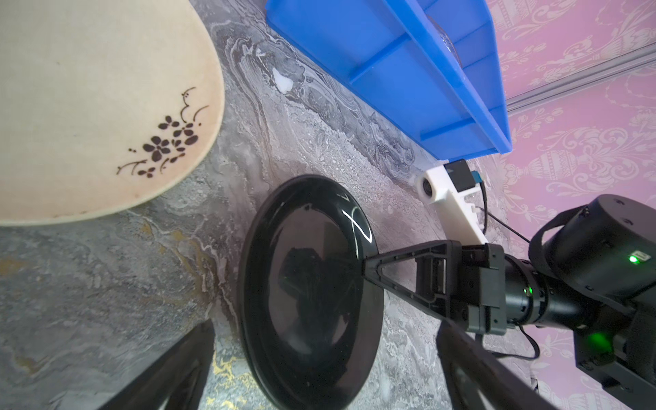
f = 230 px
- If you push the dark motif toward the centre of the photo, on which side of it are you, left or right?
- left
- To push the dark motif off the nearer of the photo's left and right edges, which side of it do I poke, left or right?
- right
